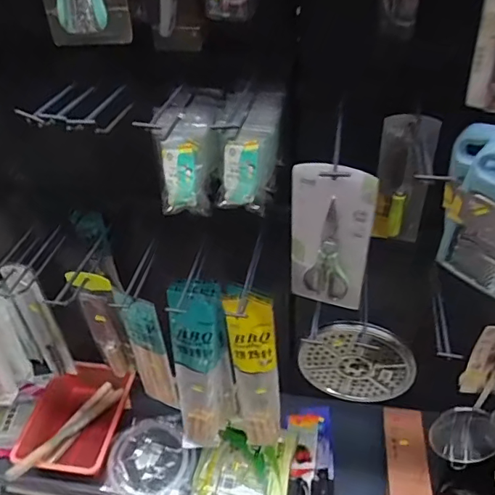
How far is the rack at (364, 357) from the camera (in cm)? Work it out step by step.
Edge pixels: (297, 363), (416, 364)
Physical size ≈ 23.4 cm
Size in pixels = √((416 − 297)² + (364 − 363)²) = 119 px
Focal length ≈ 490 px
Depth = focal length × physical size ÷ size in pixels = 490 × 23.4 ÷ 119 = 96.4 cm
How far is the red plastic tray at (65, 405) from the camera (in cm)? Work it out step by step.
Edge pixels: (10, 478), (134, 372)
Physical size ≈ 49.9 cm
Size in pixels = √((134 − 10)² + (478 − 372)²) = 163 px
Depth = focal length × physical size ÷ size in pixels = 490 × 49.9 ÷ 163 = 150.0 cm
